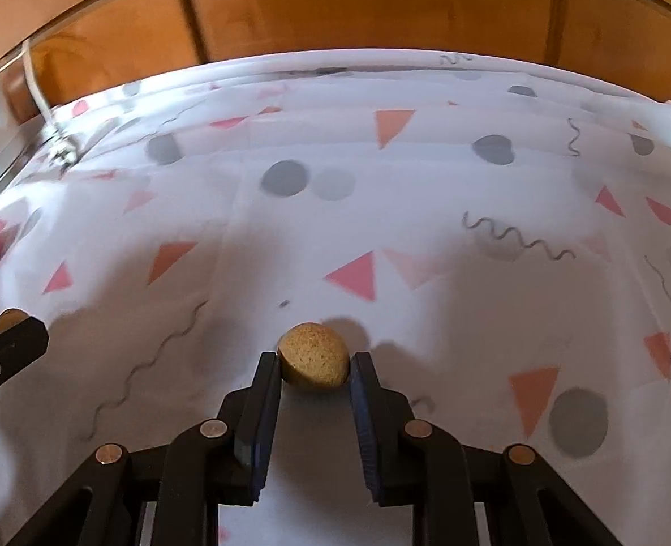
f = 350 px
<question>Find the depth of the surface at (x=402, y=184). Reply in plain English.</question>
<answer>Approximately 20.1 cm.</answer>
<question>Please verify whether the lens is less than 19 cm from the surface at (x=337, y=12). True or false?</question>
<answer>False.</answer>
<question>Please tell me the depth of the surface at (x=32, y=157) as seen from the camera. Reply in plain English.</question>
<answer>It's 31.7 cm away.</answer>
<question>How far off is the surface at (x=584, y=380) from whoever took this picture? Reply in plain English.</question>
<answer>I'd say 11.7 cm.</answer>
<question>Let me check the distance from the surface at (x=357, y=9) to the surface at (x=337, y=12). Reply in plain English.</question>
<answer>approx 2.1 cm</answer>
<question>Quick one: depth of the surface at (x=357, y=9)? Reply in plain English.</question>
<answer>Roughly 27.3 cm.</answer>
